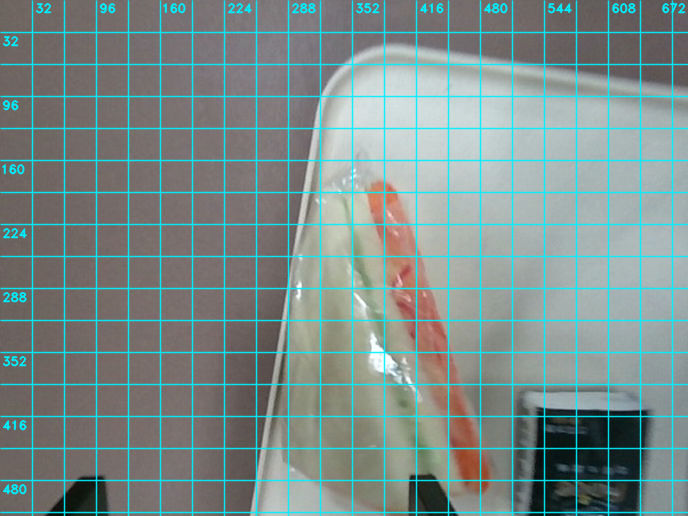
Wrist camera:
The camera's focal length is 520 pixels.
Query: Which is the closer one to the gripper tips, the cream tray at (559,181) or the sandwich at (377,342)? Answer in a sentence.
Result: Considering the cream tray at (559,181) and the sandwich at (377,342), the one nearest the gripper tips turns out to be the sandwich.
